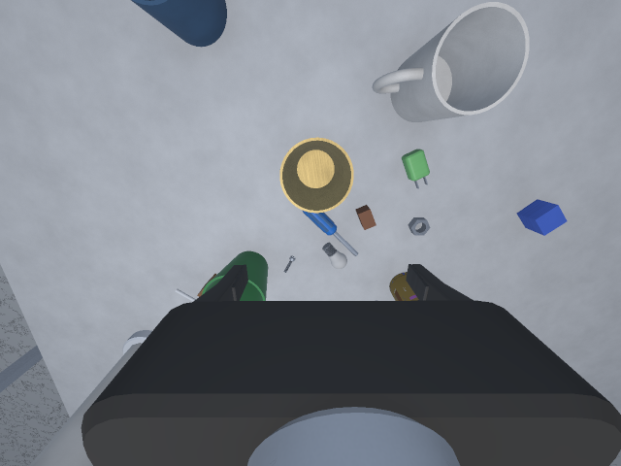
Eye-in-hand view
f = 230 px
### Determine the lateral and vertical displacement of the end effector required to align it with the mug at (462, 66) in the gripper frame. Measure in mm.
right by 164, up by 161

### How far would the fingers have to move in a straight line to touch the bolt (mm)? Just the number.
241

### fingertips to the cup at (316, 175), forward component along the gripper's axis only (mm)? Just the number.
211

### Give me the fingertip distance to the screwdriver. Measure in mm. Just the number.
200

